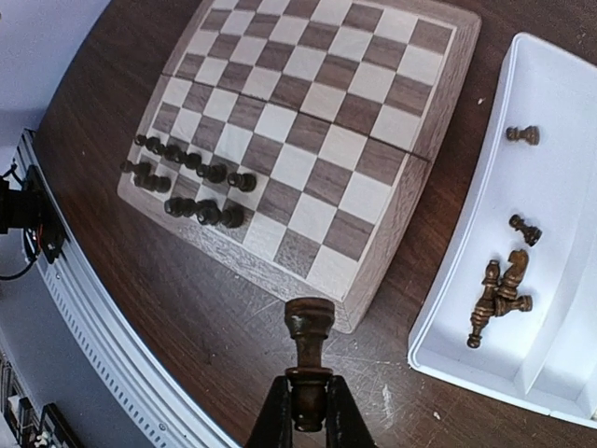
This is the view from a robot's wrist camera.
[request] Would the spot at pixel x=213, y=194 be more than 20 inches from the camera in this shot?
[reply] No.
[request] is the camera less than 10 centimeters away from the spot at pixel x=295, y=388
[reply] Yes.
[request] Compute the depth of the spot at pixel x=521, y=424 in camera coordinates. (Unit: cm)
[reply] 19.8 centimeters.
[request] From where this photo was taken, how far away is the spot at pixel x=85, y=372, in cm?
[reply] 36.5 centimeters.
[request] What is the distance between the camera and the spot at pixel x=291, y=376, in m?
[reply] 0.085 meters.
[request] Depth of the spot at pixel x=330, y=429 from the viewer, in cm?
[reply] 6.3 centimeters.
